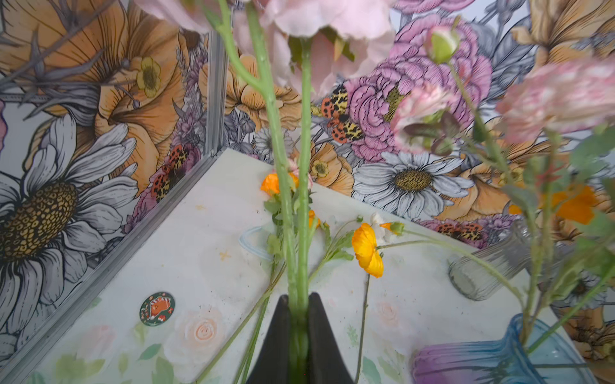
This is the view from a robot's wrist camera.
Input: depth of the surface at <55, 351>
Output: 29.8 centimeters
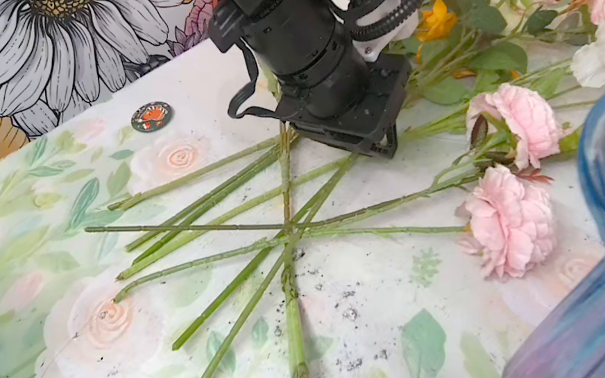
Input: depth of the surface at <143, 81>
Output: 61.3 centimeters
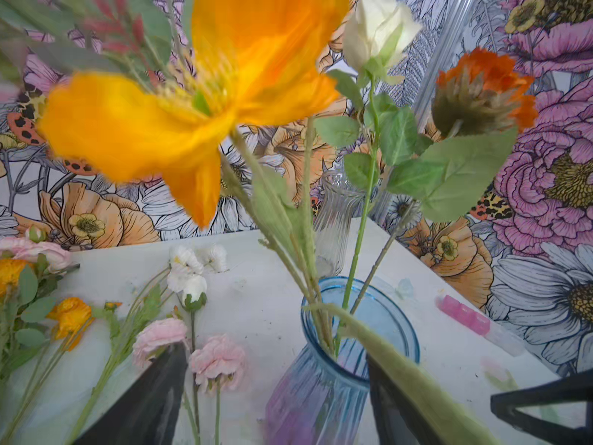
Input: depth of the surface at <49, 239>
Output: 47.0 centimeters
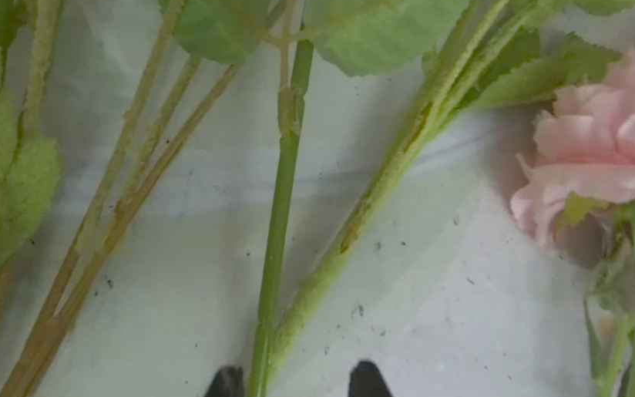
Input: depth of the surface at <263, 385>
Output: 15.0 centimeters
